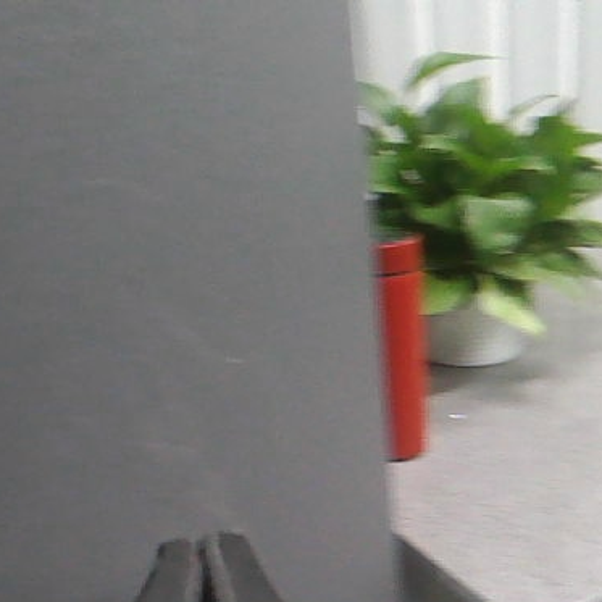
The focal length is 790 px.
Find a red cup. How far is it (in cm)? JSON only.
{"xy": [404, 346], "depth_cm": 77.0}
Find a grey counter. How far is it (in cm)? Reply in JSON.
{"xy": [570, 486], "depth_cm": 73.2}
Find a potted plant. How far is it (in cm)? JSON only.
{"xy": [481, 194], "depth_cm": 88.6}
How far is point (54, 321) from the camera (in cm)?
32.0
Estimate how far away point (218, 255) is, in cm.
36.7
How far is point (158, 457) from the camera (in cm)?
36.4
